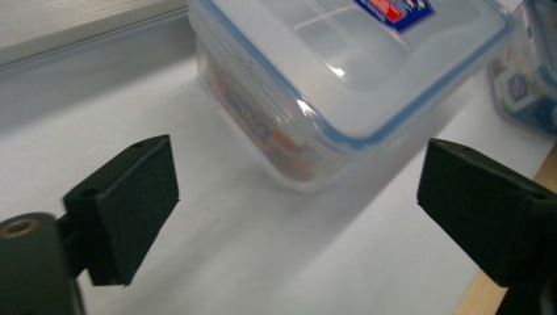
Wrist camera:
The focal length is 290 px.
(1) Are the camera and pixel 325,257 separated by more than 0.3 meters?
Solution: no
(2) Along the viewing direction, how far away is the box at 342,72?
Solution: approximately 0.125 meters
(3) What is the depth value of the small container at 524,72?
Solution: approximately 0.229 meters
